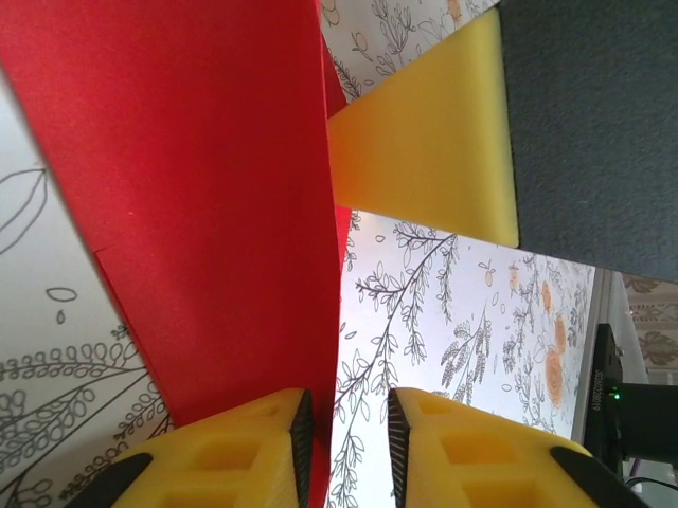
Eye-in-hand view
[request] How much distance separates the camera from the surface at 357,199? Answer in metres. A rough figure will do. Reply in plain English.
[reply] The distance from the camera to the surface at 357,199 is 0.08 metres.
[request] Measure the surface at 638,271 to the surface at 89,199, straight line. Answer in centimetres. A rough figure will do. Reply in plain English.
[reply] From the surface at 638,271 to the surface at 89,199 it is 10 centimetres.
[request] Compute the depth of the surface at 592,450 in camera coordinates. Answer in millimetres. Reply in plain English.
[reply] From the lens, the surface at 592,450 is about 332 millimetres away.
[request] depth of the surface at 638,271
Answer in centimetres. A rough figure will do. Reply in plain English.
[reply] The estimated depth of the surface at 638,271 from the camera is 7 centimetres.
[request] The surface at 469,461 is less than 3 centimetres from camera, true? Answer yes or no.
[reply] No.
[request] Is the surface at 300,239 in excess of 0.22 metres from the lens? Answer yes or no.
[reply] No.
